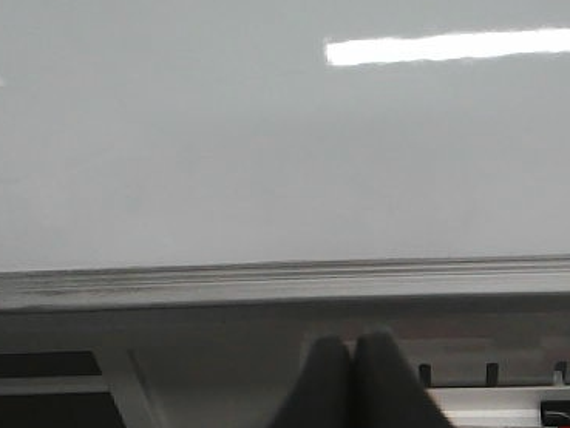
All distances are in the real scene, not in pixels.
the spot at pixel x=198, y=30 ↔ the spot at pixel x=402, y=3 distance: 9.2 cm
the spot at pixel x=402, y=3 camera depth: 32.7 cm
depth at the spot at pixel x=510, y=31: 32.2 cm
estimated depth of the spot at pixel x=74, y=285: 37.4 cm
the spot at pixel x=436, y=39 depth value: 32.7 cm
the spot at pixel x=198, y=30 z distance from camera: 34.4 cm
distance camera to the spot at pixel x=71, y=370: 47.4 cm
